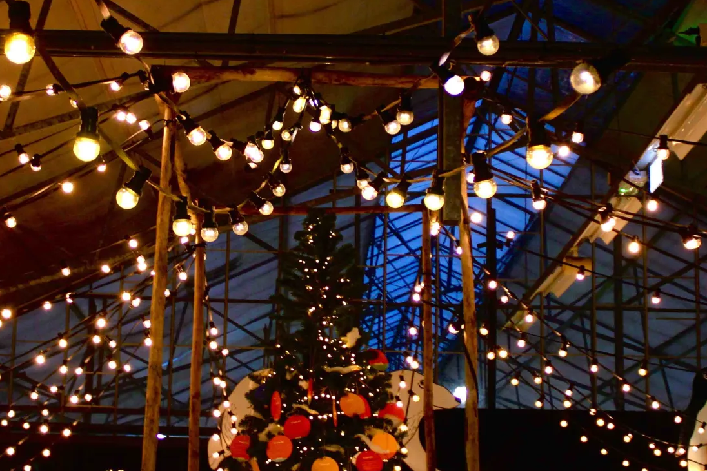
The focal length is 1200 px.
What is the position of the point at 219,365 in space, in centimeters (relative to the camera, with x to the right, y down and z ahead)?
(-203, 195, 1807)

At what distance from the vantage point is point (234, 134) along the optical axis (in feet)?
47.4

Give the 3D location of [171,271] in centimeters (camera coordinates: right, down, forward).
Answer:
(-279, 55, 1830)

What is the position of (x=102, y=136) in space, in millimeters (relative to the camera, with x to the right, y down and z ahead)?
(-1358, -537, 6422)

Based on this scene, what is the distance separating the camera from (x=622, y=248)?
19128mm

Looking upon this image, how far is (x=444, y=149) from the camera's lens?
25.9ft

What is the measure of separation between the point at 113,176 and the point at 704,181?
867 centimetres

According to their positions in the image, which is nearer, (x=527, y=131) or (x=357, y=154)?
(x=527, y=131)

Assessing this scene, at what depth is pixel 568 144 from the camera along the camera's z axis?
26.5 ft

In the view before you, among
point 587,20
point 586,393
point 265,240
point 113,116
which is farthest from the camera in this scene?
point 586,393

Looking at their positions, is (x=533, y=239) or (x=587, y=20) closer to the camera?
(x=587, y=20)

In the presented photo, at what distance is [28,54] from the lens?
18.6ft

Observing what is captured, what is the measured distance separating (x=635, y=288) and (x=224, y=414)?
451 inches

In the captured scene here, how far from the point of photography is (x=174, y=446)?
1890cm

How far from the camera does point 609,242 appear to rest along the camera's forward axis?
17.0 metres

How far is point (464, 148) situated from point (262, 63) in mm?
1749

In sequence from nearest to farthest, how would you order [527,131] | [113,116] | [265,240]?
[527,131] < [113,116] < [265,240]

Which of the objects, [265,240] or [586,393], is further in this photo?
[586,393]

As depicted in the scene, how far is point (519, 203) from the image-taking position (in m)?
20.4

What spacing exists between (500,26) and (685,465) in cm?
659

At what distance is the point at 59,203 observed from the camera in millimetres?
13051

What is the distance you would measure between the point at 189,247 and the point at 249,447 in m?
8.92

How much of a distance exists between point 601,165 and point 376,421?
13.1m
